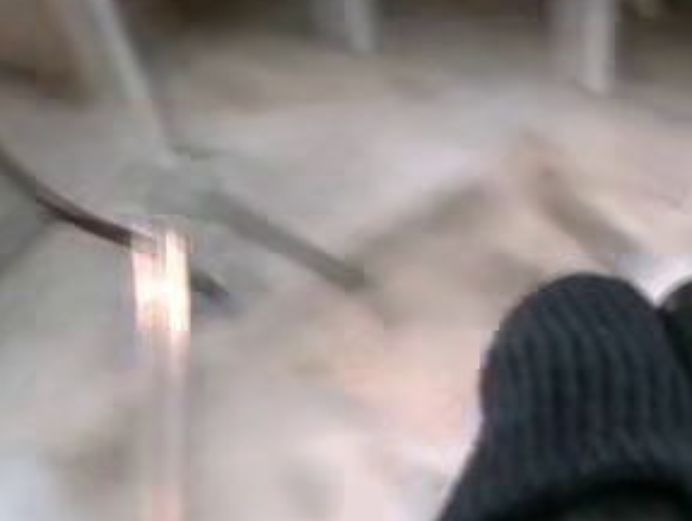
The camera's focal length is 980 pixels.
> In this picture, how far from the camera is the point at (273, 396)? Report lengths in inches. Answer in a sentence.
The camera is separated from the point at (273, 396) by 40.7 inches.
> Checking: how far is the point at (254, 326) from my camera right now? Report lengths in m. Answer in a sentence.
Seen from the camera, the point at (254, 326) lies at a depth of 1.120 metres.
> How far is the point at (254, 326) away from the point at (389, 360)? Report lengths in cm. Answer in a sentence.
Measured point to point, the point at (254, 326) and the point at (389, 360) are 16.8 centimetres apart.
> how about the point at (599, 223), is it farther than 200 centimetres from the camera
no
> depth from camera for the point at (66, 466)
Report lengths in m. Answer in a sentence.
The point at (66, 466) is at a depth of 1.012 metres.
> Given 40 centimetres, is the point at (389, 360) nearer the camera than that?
no
